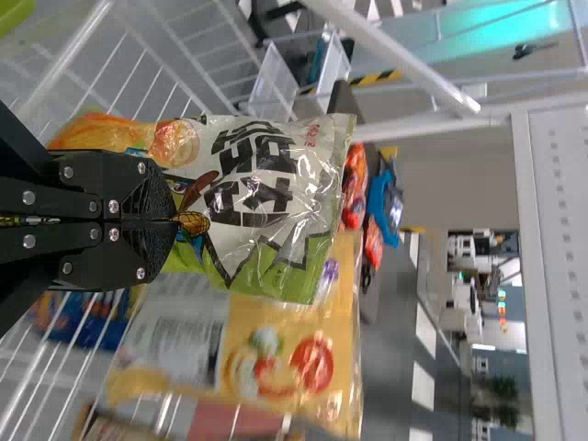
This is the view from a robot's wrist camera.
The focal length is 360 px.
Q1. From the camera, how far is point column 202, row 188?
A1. 201 millimetres.

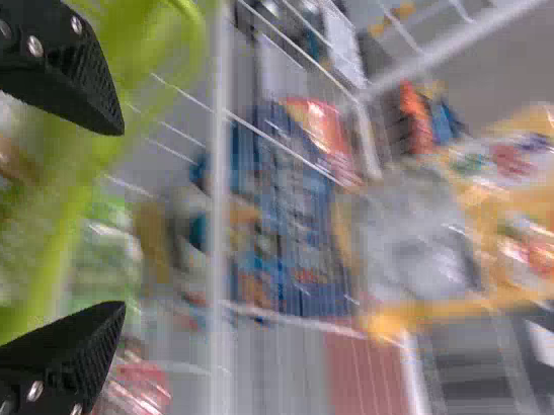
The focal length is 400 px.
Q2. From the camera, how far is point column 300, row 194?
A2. 454 millimetres.

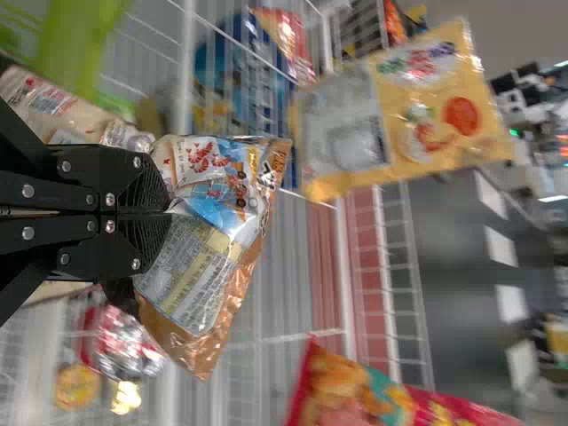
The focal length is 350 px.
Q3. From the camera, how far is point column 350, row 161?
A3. 408 millimetres.

